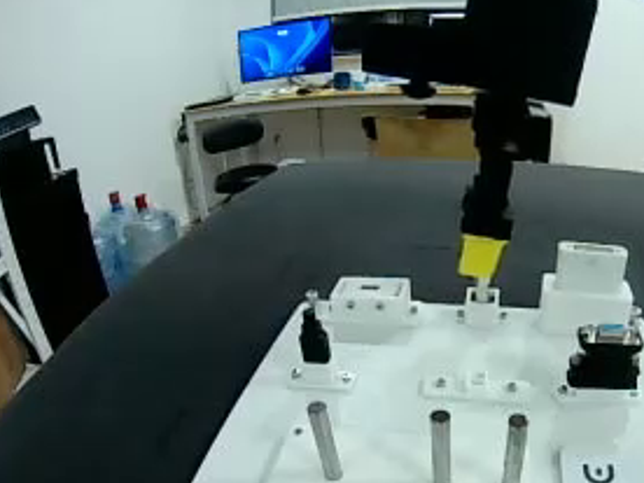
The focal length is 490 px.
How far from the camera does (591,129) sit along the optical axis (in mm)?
2562

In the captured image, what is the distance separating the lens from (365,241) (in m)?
0.497

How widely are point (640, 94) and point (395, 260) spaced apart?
272.0cm

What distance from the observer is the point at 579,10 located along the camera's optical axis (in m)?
0.200

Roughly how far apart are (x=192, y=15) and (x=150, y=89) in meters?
0.567

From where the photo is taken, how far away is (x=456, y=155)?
5.535ft

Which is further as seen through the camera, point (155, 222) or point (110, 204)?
point (110, 204)

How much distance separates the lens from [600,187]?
2.063 ft

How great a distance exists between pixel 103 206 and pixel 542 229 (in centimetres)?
227.1

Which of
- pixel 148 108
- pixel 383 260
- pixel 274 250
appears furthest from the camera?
pixel 148 108

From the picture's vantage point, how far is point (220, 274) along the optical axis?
474mm

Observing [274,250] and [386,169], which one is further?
[386,169]

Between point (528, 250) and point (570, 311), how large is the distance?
0.156 meters

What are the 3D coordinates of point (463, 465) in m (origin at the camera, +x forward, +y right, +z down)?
(0.199, 0.061, 0.101)

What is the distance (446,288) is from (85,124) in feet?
7.431

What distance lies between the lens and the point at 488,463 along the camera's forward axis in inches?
7.75

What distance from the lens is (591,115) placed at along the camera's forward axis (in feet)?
8.323

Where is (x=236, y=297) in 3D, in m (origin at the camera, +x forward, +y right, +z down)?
(0.421, -0.074, 0.045)

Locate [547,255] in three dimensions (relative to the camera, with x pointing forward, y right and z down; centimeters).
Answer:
(41.5, 20.3, 0.9)

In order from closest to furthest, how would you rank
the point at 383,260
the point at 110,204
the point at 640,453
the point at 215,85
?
1. the point at 640,453
2. the point at 383,260
3. the point at 110,204
4. the point at 215,85

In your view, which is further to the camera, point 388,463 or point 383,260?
point 383,260

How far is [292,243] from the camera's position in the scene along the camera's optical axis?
51.9 centimetres

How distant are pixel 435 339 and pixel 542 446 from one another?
0.363 ft
